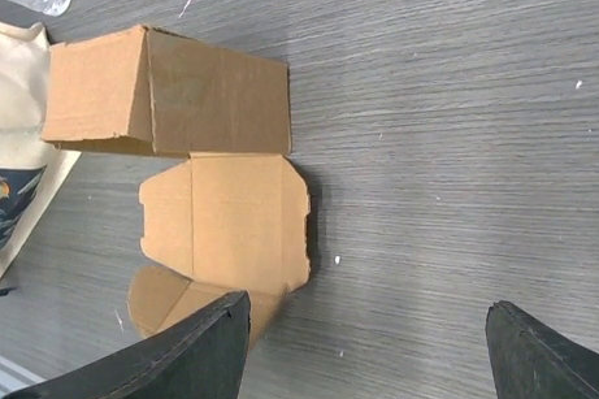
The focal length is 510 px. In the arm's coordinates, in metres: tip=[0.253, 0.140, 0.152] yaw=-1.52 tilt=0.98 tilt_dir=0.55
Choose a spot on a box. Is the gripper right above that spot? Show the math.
Box: pixel (142, 90)
Where the gripper would land: (525, 268)
Error right in the image: about -0.166 m
Error up in the image: about 0.090 m
Image right, in the arm's axes = (cos(yaw), sin(yaw)) = (cos(-1.52), sin(-1.52)) = (0.051, -0.999)
Image up, in the arm's axes = (-sin(yaw), cos(yaw)) = (0.999, 0.051)
Move = error right * image right + error up * image up = -0.166 * (0.051, -0.999) + 0.090 * (0.999, 0.051) = (0.081, 0.170) m
Target = tip + move = (0.253, 0.140) + (0.081, 0.170) = (0.334, 0.310) m
Length of the move = sqrt(0.081^2 + 0.170^2) = 0.188 m
Lined up (within 0.02 m)? 0.188 >= 0.02, so no
